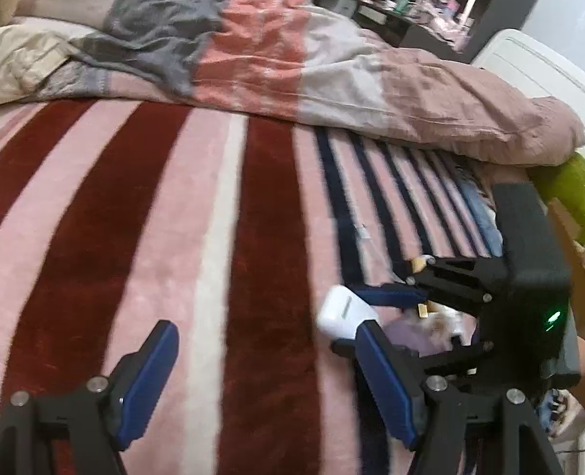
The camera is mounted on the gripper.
(1) Does the surface at 88,27 appear deeper in the image than the surface at 292,397? (Y/N)
Solution: Y
(2) Looking at this photo, would you say the surface at 289,86 is nearer to the camera than the surface at 385,280? (Y/N)
Solution: N
(3) How far from the camera would you say the surface at 250,137 is (cm)? Tell me briefly.
Solution: From the lens, the surface at 250,137 is about 36.5 cm away.
